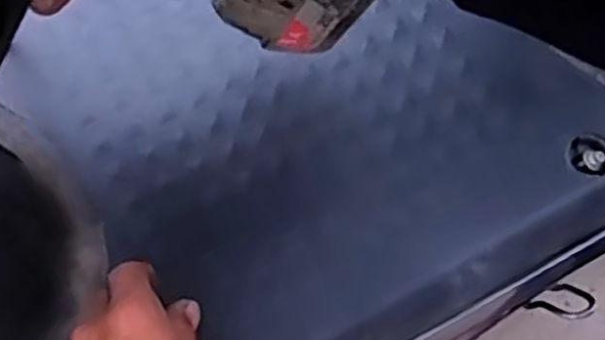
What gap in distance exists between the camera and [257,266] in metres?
0.469

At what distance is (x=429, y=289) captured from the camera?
1.569 feet

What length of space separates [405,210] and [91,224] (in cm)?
20.8

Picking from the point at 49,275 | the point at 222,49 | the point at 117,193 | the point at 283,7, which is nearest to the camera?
the point at 283,7

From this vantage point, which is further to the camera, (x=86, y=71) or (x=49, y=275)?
(x=86, y=71)

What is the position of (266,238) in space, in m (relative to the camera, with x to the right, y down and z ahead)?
(-0.024, 0.045, 0.476)

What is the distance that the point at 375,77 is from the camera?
0.526 meters

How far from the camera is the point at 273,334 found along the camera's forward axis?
45.5 centimetres

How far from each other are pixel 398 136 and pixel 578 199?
127 millimetres

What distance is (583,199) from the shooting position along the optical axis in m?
0.509

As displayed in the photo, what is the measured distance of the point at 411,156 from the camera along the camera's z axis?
507 mm

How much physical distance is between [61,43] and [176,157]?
0.122 metres

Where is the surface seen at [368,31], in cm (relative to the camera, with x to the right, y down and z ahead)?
(4.7, -9.9, 53.9)

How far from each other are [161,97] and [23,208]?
0.132m

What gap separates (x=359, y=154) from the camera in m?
0.503

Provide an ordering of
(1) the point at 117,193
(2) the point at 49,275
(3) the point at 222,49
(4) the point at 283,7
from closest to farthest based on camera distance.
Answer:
1. (4) the point at 283,7
2. (2) the point at 49,275
3. (1) the point at 117,193
4. (3) the point at 222,49

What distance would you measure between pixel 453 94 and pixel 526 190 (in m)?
0.082

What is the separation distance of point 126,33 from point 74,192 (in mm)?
127

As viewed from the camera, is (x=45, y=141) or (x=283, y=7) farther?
(x=45, y=141)

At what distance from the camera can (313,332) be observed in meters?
0.461

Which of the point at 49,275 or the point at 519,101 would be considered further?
the point at 519,101

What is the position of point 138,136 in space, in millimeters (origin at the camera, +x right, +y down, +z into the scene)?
(-112, -23, 495)

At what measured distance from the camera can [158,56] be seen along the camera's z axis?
0.523 meters
